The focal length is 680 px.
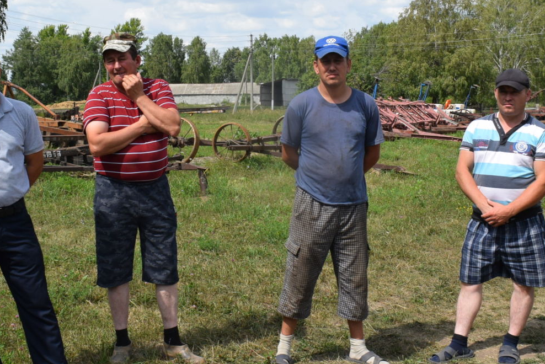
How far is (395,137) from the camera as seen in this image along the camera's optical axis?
1841 cm

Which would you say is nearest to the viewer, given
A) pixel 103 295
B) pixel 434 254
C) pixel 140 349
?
pixel 140 349

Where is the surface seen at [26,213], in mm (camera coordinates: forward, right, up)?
(3483, -1263, -158)

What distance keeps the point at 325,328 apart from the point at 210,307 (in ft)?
2.96

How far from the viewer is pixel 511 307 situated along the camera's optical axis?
14.8ft

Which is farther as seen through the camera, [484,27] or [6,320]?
[484,27]

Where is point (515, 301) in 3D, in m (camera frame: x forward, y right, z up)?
(4.40, 1.52, -0.75)

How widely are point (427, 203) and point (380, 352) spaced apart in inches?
211

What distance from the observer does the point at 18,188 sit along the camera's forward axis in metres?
3.39

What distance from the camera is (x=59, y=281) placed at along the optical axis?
5.69 metres

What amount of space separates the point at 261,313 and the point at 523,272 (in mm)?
1878

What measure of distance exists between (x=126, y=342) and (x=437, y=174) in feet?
29.8

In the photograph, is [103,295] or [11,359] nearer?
[11,359]

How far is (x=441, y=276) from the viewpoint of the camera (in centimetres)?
637

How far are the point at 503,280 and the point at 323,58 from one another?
337 centimetres

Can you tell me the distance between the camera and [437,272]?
256 inches

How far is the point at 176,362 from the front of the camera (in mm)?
4137

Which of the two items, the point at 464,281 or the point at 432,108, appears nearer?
the point at 464,281

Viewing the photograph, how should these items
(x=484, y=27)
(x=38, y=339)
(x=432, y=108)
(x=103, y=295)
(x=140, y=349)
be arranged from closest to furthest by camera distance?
(x=38, y=339) → (x=140, y=349) → (x=103, y=295) → (x=432, y=108) → (x=484, y=27)

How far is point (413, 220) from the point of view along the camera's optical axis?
8.57m

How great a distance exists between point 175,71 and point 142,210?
7462 cm

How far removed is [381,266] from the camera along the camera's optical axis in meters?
6.63

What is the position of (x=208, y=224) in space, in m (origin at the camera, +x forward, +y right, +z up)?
(8.01, -0.75, -0.49)
